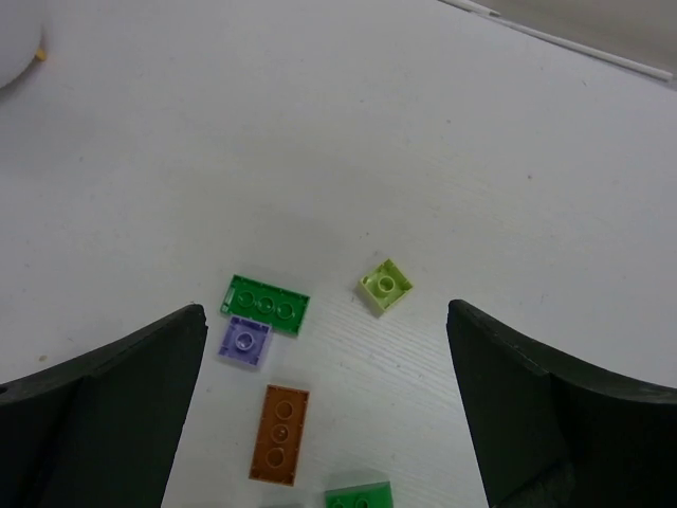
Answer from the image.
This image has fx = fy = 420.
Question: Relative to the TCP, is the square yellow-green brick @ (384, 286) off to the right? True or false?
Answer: True

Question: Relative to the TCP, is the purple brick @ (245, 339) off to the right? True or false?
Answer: False

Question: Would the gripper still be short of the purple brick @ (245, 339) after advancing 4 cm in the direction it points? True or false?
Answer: True

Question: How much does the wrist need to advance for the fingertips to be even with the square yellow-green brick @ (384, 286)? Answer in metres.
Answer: Around 0.115 m forward.

